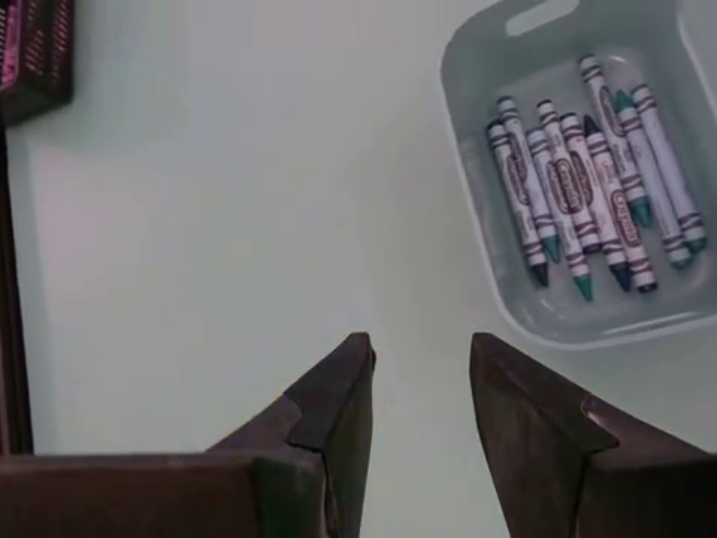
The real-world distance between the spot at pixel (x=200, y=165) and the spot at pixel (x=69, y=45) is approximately 20.0 cm.
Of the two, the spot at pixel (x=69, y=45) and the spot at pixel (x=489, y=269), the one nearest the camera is the spot at pixel (x=489, y=269).
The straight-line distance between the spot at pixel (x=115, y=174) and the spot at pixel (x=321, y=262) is 19.8 cm.
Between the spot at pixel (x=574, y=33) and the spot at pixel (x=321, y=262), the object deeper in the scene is the spot at pixel (x=321, y=262).
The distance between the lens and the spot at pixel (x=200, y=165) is 34.2 cm.
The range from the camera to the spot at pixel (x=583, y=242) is 22.4 cm.
